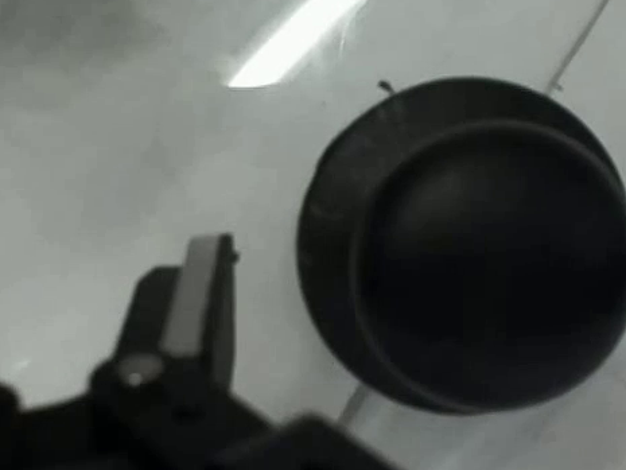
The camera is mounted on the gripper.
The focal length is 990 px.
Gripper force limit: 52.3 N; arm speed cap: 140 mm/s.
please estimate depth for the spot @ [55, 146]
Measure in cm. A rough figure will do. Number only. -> 21
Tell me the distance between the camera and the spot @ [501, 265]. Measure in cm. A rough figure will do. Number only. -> 17
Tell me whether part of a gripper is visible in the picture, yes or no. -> Yes, part of a gripper is visible.
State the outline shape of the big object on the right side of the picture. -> It has a round outline.
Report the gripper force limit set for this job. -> The gripper force limit is 52.3 N.
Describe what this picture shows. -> A large round black object sits on a pale, shiny surface with a bright streak of reflected light, and part of a dark gripper shows at the lower left.
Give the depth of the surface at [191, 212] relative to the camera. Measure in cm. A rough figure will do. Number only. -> 21
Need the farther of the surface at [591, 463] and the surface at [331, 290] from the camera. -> surface at [591, 463]
